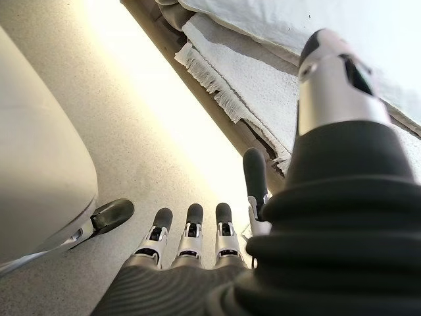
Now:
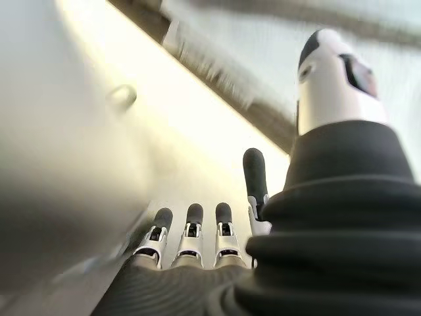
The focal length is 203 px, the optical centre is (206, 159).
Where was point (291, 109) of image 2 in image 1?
[268, 128]
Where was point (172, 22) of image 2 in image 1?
[191, 45]
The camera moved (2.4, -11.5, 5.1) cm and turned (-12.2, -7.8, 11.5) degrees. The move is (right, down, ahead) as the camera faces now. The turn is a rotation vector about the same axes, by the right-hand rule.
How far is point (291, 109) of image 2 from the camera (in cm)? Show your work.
Same point in image 1: (268, 128)
Lens distortion: small
Corrected for the turn = (268, 128) rotated by (12.2, 7.8, -11.5) degrees = (292, 62)
Shift in y = 62 - 109 = -47 px
Pixels from centre = 62 - 159 = -97 px
Depth = (focal length · move down - pixels from centre · move ahead) / shift = (203 · (-11.5) - (-97) · 5.1) / (-47) = (-2334.5 - (-494.7)) / (-47) = -1839.8 / (-47) = 39.1 cm
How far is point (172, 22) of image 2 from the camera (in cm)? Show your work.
Same point in image 1: (191, 45)
Lens distortion: small
Corrected for the turn = (191, 45) rotated by (12.2, 7.8, -11.5) degrees = (188, -15)
Shift in y = -15 - 22 = -37 px
Pixels from centre = -15 - 159 = -174 px
Depth = (focal length · move down - pixels from centre · move ahead) / shift = (203 · (-11.5) - (-174) · 5.1) / (-37) = (-2334.5 - (-887.4)) / (-37) = -1447.1 / (-37) = 39.1 cm
